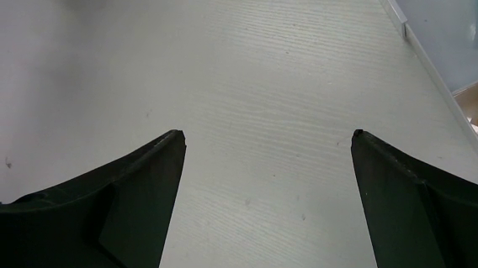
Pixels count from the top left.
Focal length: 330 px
Determine if the end effector, advanced 30 cm along its pointing direction, would still be short of the white divided tray located at column 438, row 0. (Y/N)
N.
If I wanted my jaws lined up with the white divided tray located at column 438, row 0, how far would I slide sideways?
Should be 12.7 cm to the right.
